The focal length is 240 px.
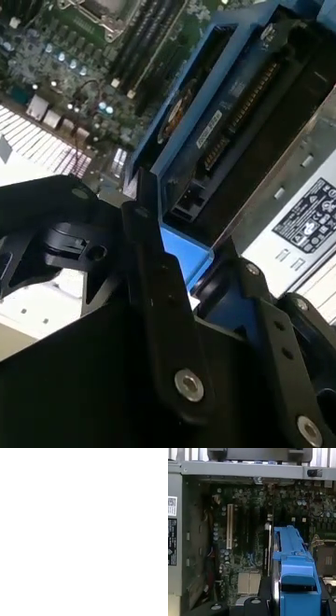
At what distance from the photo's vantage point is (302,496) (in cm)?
45.0

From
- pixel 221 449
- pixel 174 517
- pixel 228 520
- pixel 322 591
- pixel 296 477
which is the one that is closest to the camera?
pixel 322 591

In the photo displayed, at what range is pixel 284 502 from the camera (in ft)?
1.495

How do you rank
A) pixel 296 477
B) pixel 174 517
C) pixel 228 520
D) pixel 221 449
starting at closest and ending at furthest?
pixel 296 477 < pixel 174 517 < pixel 221 449 < pixel 228 520

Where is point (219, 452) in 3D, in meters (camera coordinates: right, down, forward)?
(-0.060, -0.147, 0.436)

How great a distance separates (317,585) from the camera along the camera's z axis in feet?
0.410

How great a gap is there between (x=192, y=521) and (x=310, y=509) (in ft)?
0.730

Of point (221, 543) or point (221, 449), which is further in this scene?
point (221, 543)

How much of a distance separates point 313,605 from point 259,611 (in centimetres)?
2.9

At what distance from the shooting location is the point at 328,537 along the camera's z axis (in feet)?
1.515

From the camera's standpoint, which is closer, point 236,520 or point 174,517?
point 174,517

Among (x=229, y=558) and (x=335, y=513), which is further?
(x=229, y=558)

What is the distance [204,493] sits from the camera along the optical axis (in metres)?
0.419

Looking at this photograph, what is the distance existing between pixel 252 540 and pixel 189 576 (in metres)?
0.149

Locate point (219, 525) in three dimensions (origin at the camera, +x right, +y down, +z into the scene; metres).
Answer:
(-0.061, -0.013, 0.466)

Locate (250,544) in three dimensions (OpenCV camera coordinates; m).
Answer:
(-0.002, 0.024, 0.472)

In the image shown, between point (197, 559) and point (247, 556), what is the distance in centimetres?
10.9

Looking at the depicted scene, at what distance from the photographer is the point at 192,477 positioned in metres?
0.341

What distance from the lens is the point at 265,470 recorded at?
11.86 inches

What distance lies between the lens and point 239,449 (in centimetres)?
45.9

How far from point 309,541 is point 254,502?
13.4 centimetres

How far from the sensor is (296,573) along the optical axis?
121 millimetres
